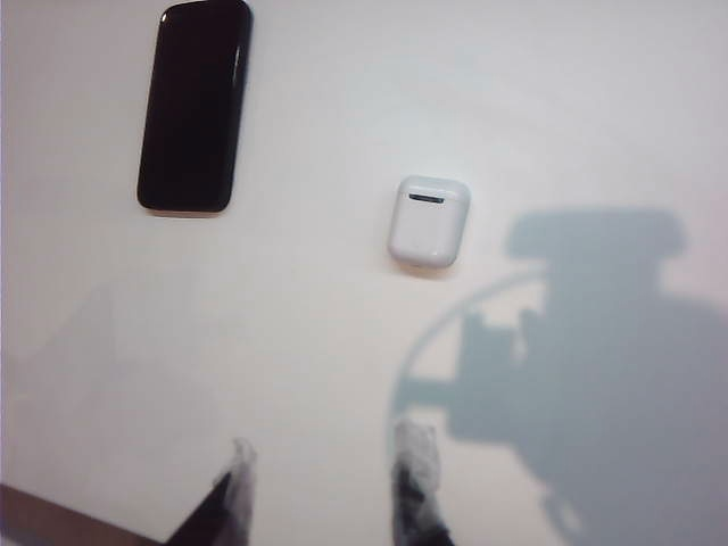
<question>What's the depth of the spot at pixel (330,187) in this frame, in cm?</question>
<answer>35.6 centimetres.</answer>
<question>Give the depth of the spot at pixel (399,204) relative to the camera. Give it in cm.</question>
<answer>31.7 centimetres.</answer>
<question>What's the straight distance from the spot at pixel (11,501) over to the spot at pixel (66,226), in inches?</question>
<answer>9.1 inches.</answer>
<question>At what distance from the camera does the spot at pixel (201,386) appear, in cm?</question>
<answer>37.1 centimetres.</answer>
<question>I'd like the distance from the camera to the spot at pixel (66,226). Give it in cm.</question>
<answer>43.5 centimetres.</answer>
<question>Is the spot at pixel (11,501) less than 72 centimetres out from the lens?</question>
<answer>Yes.</answer>
